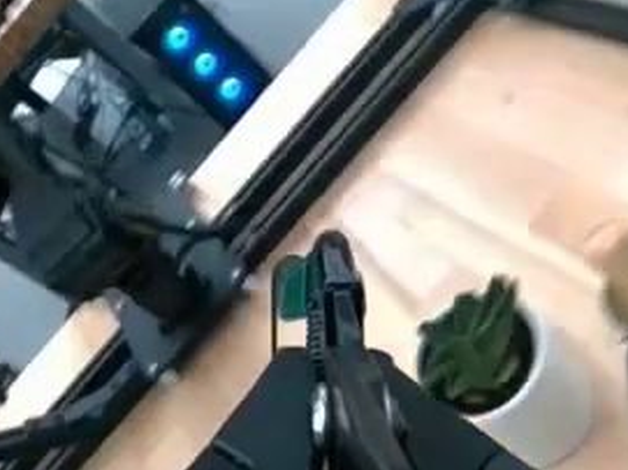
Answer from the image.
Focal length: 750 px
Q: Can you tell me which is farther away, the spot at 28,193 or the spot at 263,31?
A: spot at 263,31
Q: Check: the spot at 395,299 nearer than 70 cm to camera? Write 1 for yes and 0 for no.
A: 1
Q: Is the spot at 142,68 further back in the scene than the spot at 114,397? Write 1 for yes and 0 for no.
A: 1
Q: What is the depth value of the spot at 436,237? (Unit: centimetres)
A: 54.3
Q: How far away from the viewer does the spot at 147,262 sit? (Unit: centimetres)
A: 60.5
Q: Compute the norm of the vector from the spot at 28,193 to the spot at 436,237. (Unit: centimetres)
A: 30.1
